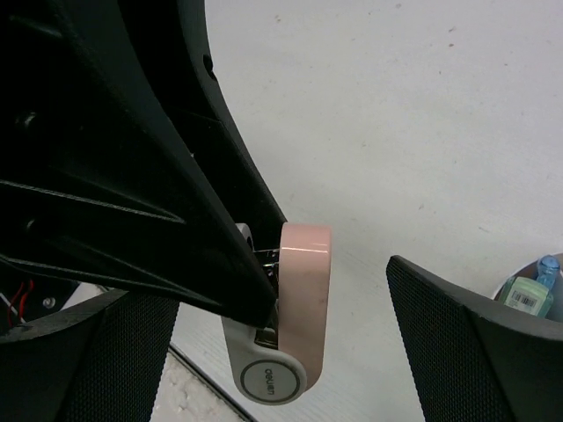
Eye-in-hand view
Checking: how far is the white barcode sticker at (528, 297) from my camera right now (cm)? 21.8 cm
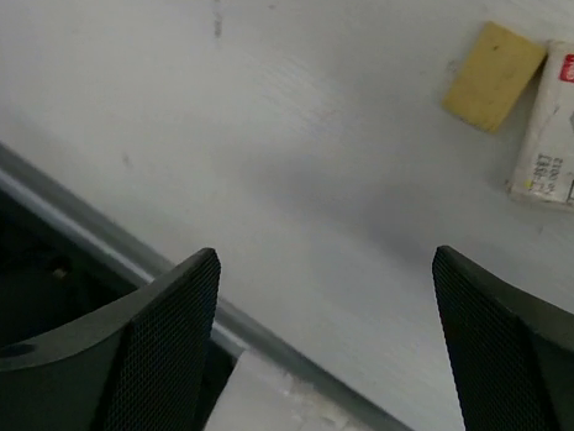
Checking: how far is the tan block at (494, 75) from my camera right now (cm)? 15.3 cm
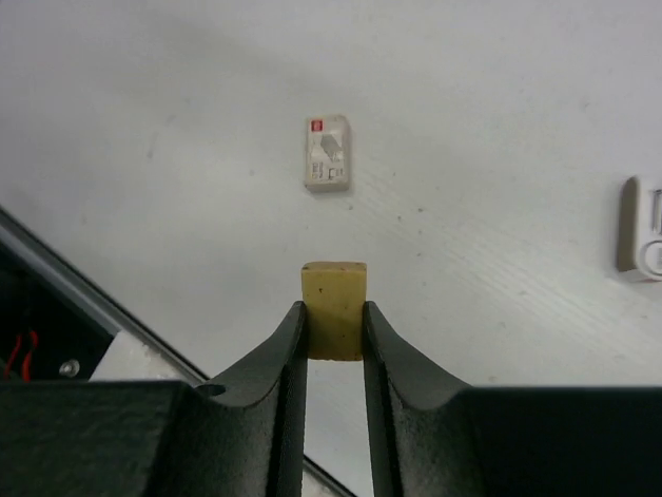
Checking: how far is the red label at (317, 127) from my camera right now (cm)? 31.1 cm
